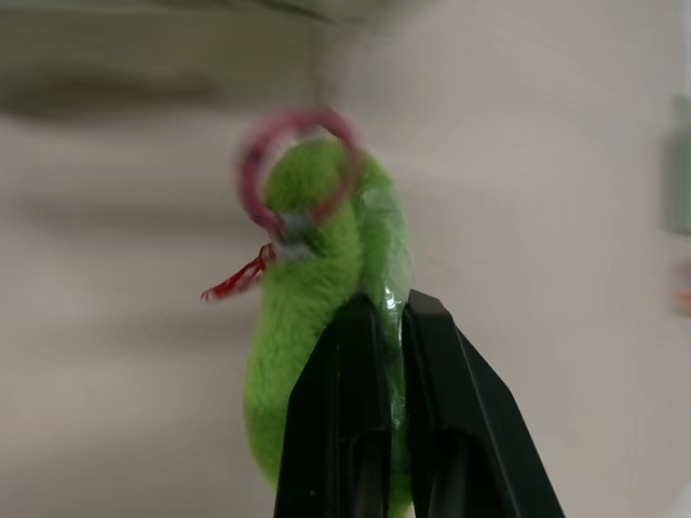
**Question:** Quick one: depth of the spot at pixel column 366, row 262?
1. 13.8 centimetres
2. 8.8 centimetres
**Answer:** 2. 8.8 centimetres

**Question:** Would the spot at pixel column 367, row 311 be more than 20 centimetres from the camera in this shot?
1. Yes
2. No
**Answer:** 2. No

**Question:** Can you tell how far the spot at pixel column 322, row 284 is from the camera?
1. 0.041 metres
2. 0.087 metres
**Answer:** 2. 0.087 metres

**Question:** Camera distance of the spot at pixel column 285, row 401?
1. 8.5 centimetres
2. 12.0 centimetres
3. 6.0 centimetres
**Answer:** 1. 8.5 centimetres

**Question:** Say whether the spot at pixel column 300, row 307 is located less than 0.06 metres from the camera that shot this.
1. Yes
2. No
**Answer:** 2. No

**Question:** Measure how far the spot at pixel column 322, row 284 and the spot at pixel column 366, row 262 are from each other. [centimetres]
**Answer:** 1.0 centimetres

